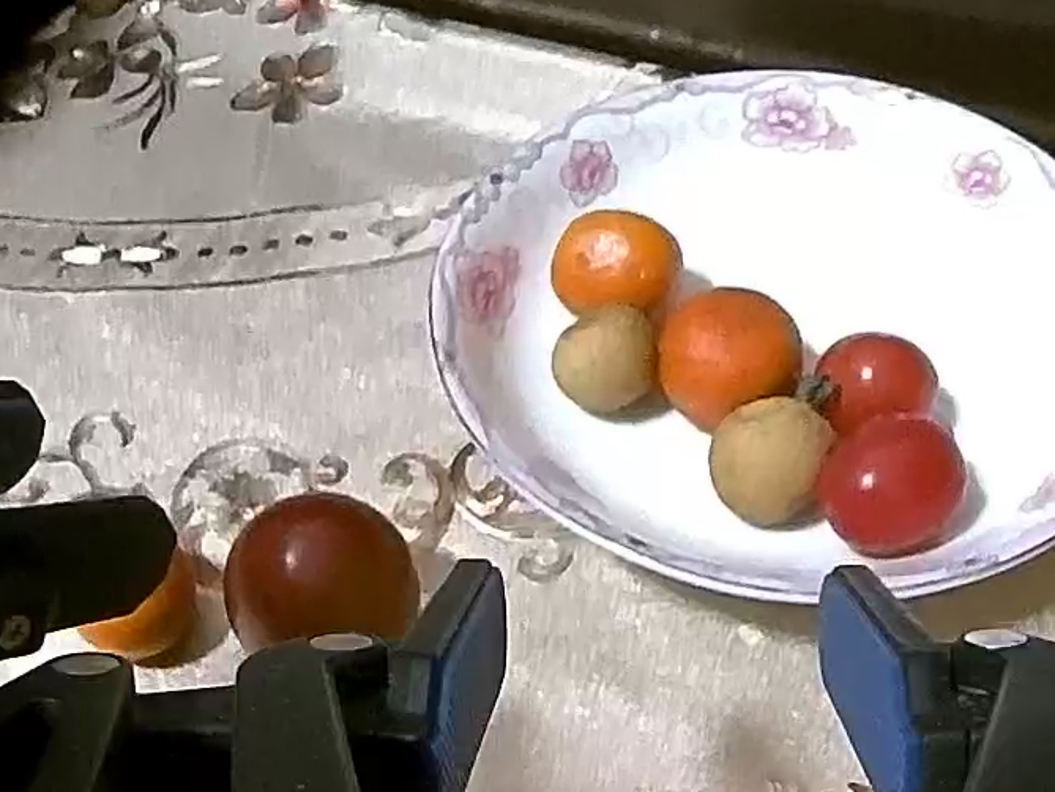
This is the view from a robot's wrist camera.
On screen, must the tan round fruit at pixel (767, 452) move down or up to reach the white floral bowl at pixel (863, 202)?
Up
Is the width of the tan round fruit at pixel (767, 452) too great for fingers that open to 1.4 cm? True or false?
True
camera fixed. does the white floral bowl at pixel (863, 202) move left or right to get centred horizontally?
Left
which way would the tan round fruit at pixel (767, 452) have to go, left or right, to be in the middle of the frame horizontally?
Left
